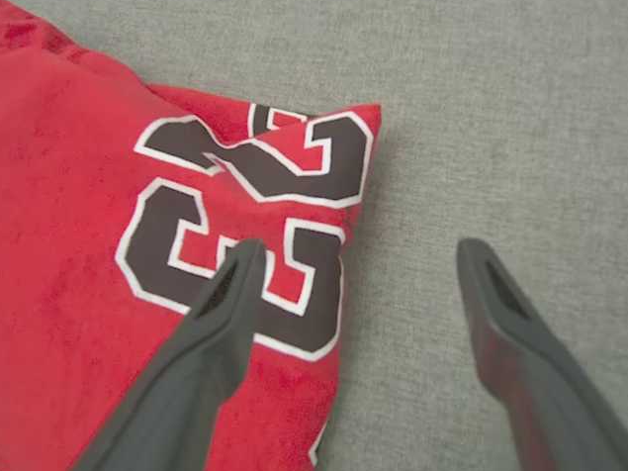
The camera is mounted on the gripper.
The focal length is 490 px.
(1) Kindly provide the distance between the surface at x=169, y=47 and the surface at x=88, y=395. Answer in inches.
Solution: I'd say 6.3 inches.
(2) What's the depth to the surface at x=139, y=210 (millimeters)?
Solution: About 169 millimeters.
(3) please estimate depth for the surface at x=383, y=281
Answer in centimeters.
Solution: 17.5 centimeters, roughly.
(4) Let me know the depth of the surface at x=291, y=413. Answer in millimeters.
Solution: It's about 156 millimeters away.
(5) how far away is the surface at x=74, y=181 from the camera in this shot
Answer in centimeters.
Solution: About 17.6 centimeters.
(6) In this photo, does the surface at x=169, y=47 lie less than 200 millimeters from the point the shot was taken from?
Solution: No
